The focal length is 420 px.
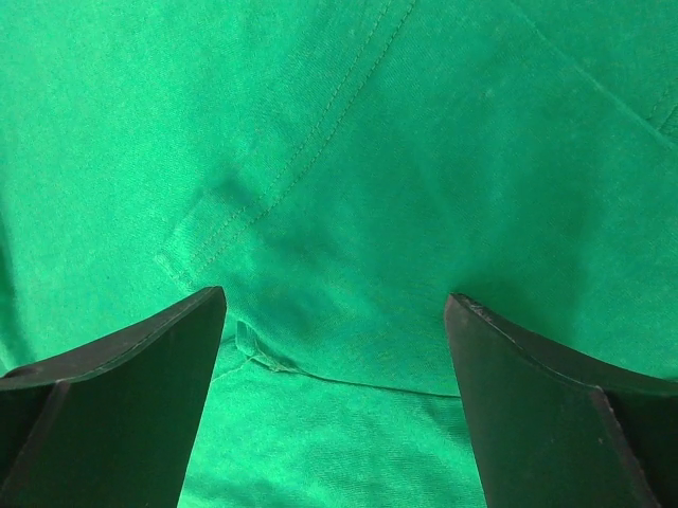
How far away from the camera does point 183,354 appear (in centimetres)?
11.2

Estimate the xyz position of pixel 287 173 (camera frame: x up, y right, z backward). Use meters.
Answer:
(0.031, -0.020, -0.159)

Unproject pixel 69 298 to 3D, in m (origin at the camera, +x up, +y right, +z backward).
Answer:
(-0.026, -0.156, -0.236)

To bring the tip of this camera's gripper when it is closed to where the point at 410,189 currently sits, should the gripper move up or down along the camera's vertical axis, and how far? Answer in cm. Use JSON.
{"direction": "up", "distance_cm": 4.0}

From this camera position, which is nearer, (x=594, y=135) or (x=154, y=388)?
(x=154, y=388)

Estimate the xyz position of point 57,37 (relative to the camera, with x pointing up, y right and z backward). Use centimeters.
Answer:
(9.9, -13.0, -18.9)

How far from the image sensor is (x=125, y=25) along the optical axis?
0.171 m

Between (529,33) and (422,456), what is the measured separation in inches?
6.18

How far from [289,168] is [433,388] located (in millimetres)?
101

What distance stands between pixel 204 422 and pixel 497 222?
181 mm

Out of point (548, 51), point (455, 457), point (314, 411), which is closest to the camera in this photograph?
point (548, 51)

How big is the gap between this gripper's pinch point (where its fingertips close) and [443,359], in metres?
0.046

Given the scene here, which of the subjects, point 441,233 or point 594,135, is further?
point 441,233

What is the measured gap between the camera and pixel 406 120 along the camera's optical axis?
13.7cm

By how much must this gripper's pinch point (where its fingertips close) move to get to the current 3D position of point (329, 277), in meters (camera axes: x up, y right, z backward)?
(0.008, -0.001, -0.014)

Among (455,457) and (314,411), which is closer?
(455,457)

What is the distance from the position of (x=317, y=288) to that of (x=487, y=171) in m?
0.077

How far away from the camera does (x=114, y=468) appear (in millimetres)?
80

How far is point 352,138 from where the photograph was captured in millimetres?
146

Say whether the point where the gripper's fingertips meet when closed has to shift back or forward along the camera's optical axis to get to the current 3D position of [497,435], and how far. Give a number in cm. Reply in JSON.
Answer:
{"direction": "back", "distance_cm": 4.8}

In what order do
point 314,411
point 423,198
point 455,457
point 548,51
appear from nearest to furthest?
point 548,51 < point 423,198 < point 455,457 < point 314,411

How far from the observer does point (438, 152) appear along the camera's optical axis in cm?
13.5

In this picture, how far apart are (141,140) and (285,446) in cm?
15.8

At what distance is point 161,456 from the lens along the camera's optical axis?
0.100 m

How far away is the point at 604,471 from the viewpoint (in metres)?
0.063

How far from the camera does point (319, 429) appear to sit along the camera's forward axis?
18.8cm

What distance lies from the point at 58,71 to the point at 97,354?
17.3cm
